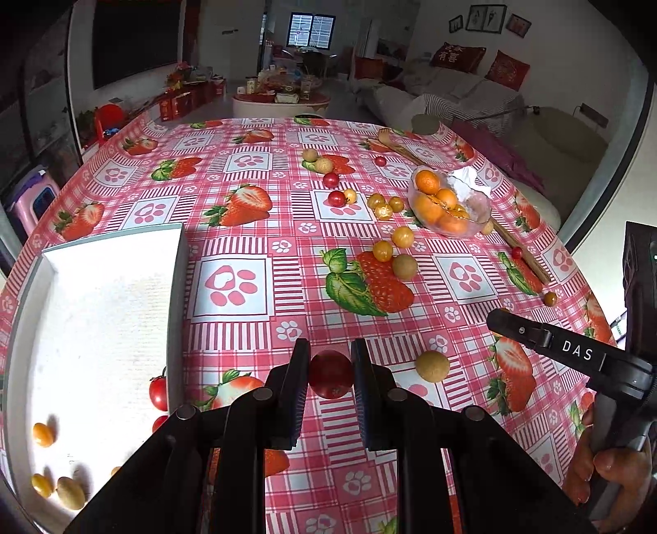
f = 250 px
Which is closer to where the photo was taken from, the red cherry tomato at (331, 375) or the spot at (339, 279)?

the red cherry tomato at (331, 375)

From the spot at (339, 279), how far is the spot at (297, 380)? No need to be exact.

about 16 cm

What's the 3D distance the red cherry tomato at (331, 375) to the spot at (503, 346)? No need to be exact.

about 21 cm

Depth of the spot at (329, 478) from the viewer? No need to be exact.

about 13 cm

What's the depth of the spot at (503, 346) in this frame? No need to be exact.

about 21 cm

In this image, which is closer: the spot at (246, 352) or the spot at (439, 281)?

the spot at (246, 352)

